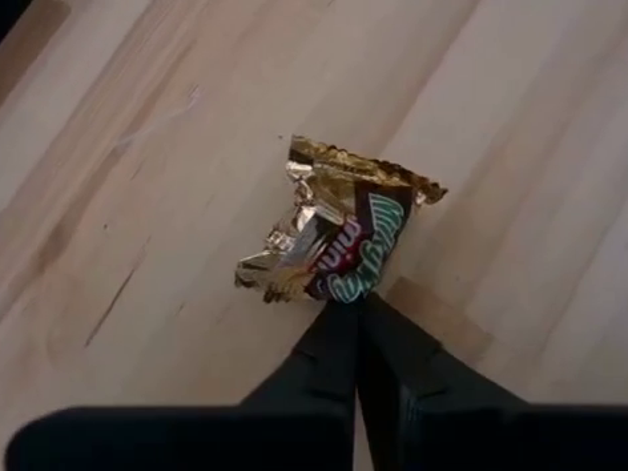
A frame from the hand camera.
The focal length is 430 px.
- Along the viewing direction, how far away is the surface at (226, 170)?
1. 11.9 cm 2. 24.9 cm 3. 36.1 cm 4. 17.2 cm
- 1.
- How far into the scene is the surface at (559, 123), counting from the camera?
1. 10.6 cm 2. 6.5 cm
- 1.
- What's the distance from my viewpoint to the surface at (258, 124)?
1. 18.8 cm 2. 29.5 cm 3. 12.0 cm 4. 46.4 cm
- 3.
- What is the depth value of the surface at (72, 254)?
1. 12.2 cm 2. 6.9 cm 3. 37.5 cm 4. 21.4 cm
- 1.
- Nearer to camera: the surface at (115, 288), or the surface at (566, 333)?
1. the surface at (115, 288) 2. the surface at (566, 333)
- 2.
